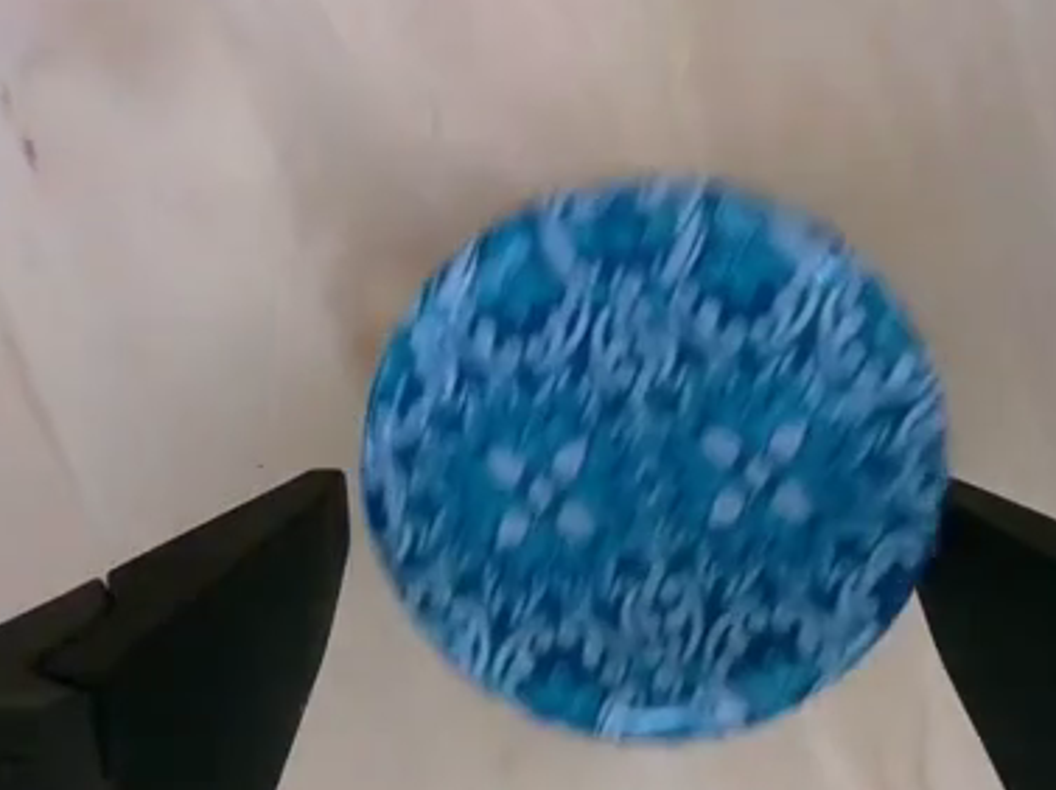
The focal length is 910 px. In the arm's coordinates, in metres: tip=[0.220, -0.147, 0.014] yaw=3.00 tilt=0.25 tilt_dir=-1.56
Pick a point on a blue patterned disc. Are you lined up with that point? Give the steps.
Blue patterned disc: at (651, 458)
Where the gripper would land: (624, 512)
Error right in the image ~ 0.002 m
Error up in the image ~ 0.010 m
Image right, in the arm's axes = (cos(yaw), sin(yaw)) = (cos(3.00), sin(3.00)) = (-0.990, 0.141)
Image up, in the arm's axes = (-sin(yaw), cos(yaw)) = (-0.141, -0.990)
Move = error right * image right + error up * image up = 0.002 * (-0.990, 0.141) + 0.010 * (-0.141, -0.990) = (-0.003, -0.010) m
Target = tip + move = (0.220, -0.147) + (-0.003, -0.010) = (0.217, -0.157) m
Length of the move = sqrt((-0.003)**2 + (-0.010)**2) = 0.010 m
Lined up (within 0.02 m)? 0.010 < 0.02, so yes
